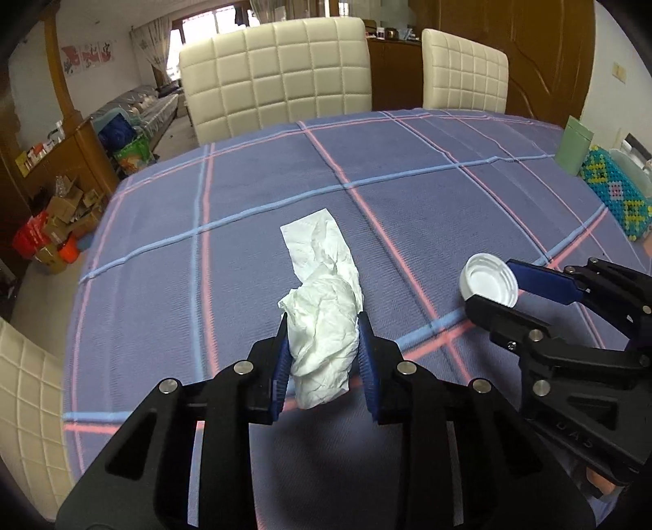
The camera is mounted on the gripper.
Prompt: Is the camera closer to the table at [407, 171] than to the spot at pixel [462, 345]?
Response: No.

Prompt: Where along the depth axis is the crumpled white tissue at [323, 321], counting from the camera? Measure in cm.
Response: About 10.4 cm.

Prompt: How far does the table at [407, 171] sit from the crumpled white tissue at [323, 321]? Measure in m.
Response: About 0.222 m.

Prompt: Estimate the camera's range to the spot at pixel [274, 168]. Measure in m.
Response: About 0.274 m.

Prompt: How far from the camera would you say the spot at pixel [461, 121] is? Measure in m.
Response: About 0.383 m.

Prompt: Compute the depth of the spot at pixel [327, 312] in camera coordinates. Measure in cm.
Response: About 10.6 cm.

